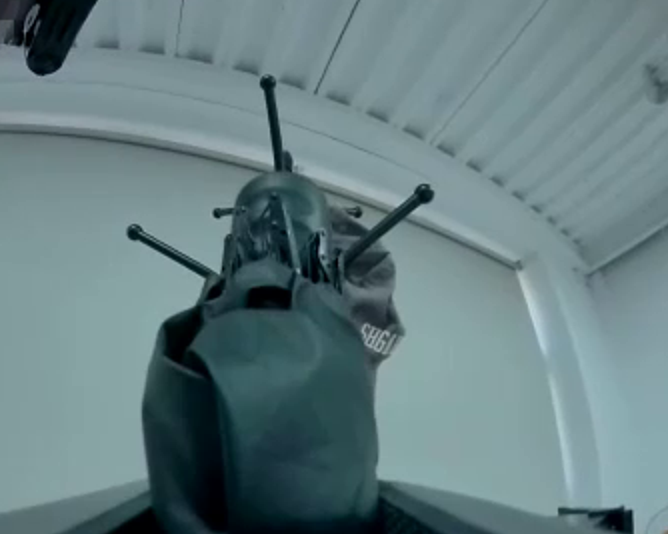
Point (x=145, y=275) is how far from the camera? roughly 92.6 centimetres
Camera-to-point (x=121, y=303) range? roughly 83.1 centimetres
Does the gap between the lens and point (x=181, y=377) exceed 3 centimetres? yes
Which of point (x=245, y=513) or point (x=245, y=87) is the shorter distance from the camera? point (x=245, y=513)
